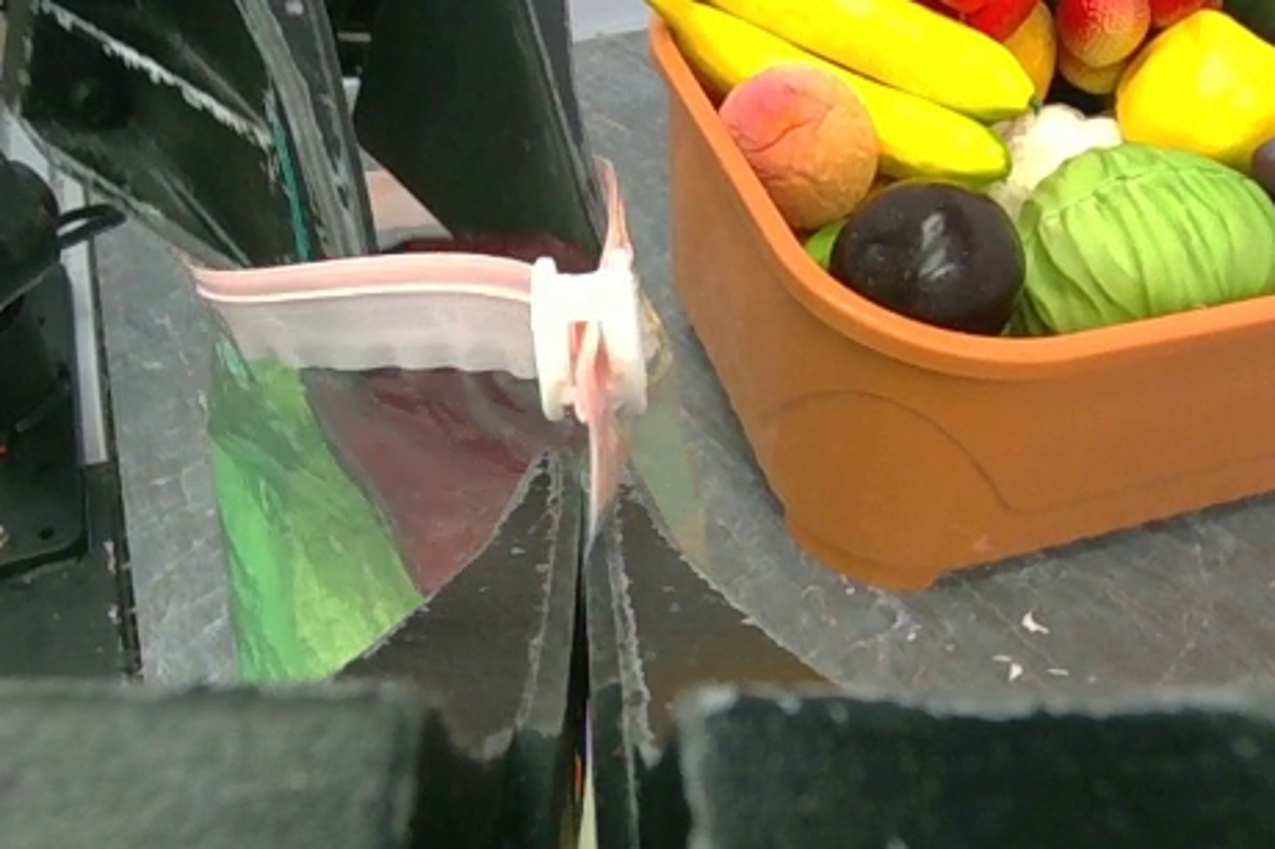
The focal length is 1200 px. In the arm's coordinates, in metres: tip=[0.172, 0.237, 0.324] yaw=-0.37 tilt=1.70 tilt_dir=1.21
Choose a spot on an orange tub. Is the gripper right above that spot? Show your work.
Orange tub: at (1146, 402)
Going straight down, the gripper lands: below the image
Offset right in the image ≈ 0.195 m
Offset up in the image ≈ 0.191 m
Image right, in the arm's axes = (cos(yaw), sin(yaw)) = (cos(-0.37), sin(-0.37)) = (0.932, -0.362)
Image up, in the arm's axes = (-sin(yaw), cos(yaw)) = (0.362, 0.932)
Move = offset right × image right + offset up × image up = 0.195 × (0.932, -0.362) + 0.191 × (0.362, 0.932) = (0.251, 0.107) m
New position = tip + move = (0.172, 0.237) + (0.251, 0.107) = (0.423, 0.344) m
Distance to move = √(0.251² + 0.107²) = 0.273 m
Lined up (within 0.02 m)? 0.273 ≥ 0.02, so no
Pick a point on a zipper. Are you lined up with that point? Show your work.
Zipper: at (371, 311)
Going straight down, the gripper lands: below the image
Offset right in the image ≈ -0.028 m
Offset up in the image ≈ 0.022 m
Image right, in the arm's axes = (cos(yaw), sin(yaw)) = (cos(-0.37), sin(-0.37)) = (0.932, -0.362)
Image up, in the arm's axes = (-sin(yaw), cos(yaw)) = (0.362, 0.932)
Move = offset right × image right + offset up × image up = -0.028 × (0.932, -0.362) + 0.022 × (0.362, 0.932) = (-0.018, 0.031) m
New position = tip + move = (0.172, 0.237) + (-0.018, 0.031) = (0.154, 0.268) m
Distance to move = √((-0.018)² + 0.031²) = 0.036 m
Lined up (within 0.02 m)? 0.036 ≥ 0.02, so no
